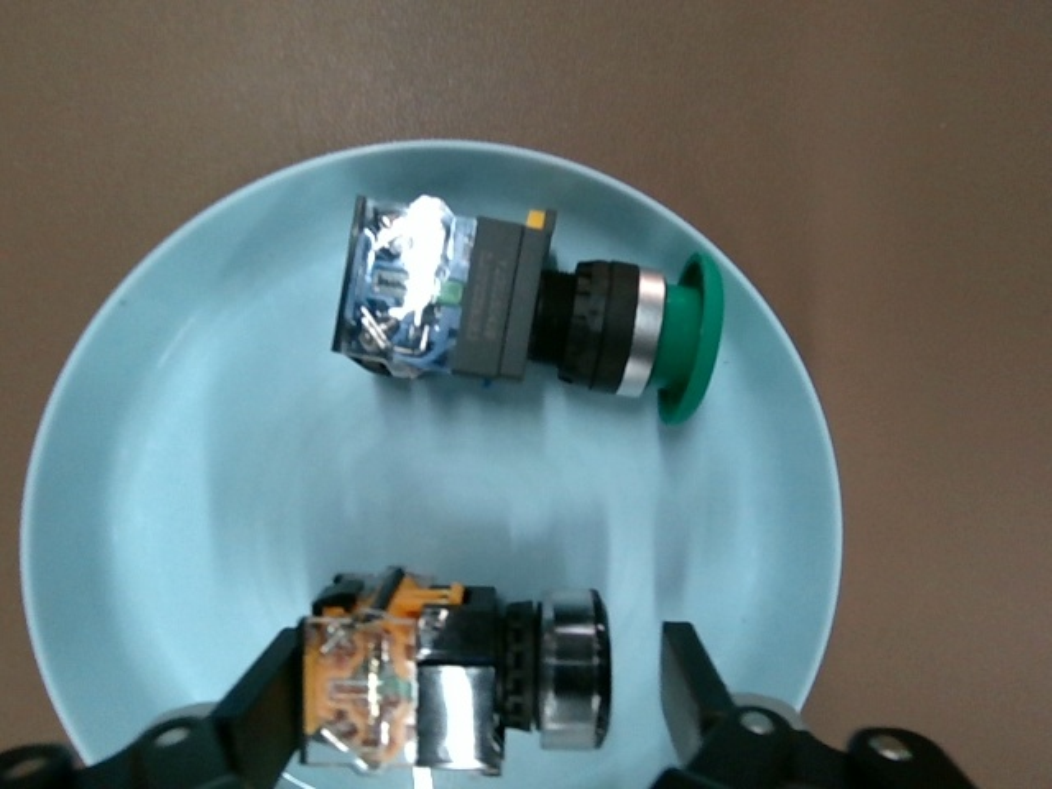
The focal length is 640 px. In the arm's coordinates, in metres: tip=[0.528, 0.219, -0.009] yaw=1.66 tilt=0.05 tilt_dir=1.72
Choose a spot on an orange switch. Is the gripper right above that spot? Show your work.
Orange switch: at (444, 684)
Where the gripper would land: (491, 642)
Gap right in the picture ≈ -0.009 m
Gap up in the picture ≈ 0.007 m (as if seen from straight overhead; perspective puts the point's pixel below the landing spot)
Picture right, in the arm's axes = (cos(yaw), sin(yaw)) = (cos(1.66), sin(1.66)) = (-0.089, 0.996)
Picture up, in the arm's axes = (-sin(yaw), cos(yaw)) = (-0.996, -0.089)
Move = gap right · picture right + gap up · picture up = -0.009 · (-0.089, 0.996) + 0.007 · (-0.996, -0.089) = (-0.006, -0.010) m
New position = tip + move = (0.528, 0.219) + (-0.006, -0.010) = (0.522, 0.209) m
Length of the move = √((-0.006)² + (-0.010)²) = 0.012 m
Lined up (within 0.02 m)? 0.012 < 0.02, so yes
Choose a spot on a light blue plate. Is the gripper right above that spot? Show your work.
Light blue plate: at (198, 462)
Where the gripper would land: (491, 642)
Gap right in the picture ≈ -0.071 m
Gap up in the picture ≈ 0.050 m
Picture right, in the arm's axes = (cos(yaw), sin(yaw)) = (cos(1.66), sin(1.66)) = (-0.089, 0.996)
Picture up, in the arm's axes = (-sin(yaw), cos(yaw)) = (-0.996, -0.089)
Move = gap right · picture right + gap up · picture up = -0.071 · (-0.089, 0.996) + 0.050 · (-0.996, -0.089) = (-0.043, -0.075) m
New position = tip + move = (0.528, 0.219) + (-0.043, -0.075) = (0.485, 0.144) m
Length of the move = √((-0.043)² + (-0.075)²) = 0.086 m
Lined up (within 0.02 m)? 0.086 ≥ 0.02, so no
